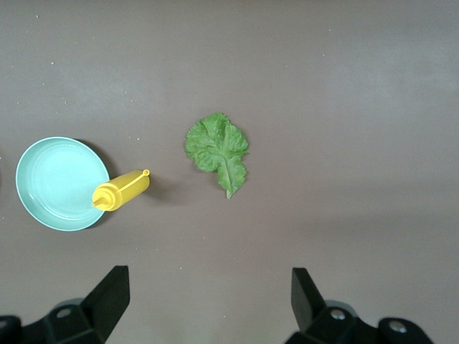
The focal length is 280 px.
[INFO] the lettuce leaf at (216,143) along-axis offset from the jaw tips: 39.7 centimetres
